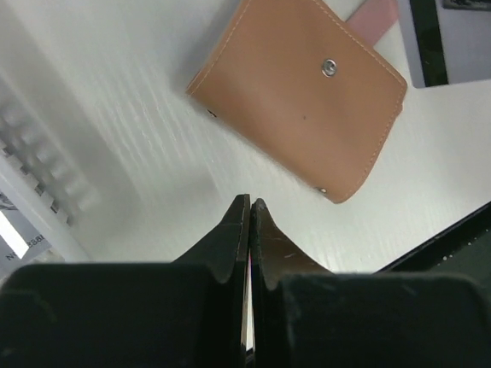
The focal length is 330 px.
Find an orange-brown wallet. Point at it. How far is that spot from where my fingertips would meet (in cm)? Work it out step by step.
Where the fingertips would meet: at (249, 206), depth ≈ 14.9 cm
Orange-brown wallet: at (289, 77), depth ≈ 15.5 cm
Ahead = object depth − fingertip depth = 15.5 − 14.9 = 0.6 cm
Right of the fingertips ≈ 1.9 cm
Down from the fingertips ≈ -5.9 cm
Straight-line distance = √(ahead² + right² + down²) = √(0.6² + 1.9² + (-5.9)²) = 6.2 cm
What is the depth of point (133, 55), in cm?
14.8
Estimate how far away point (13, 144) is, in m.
0.141
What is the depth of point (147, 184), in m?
0.164
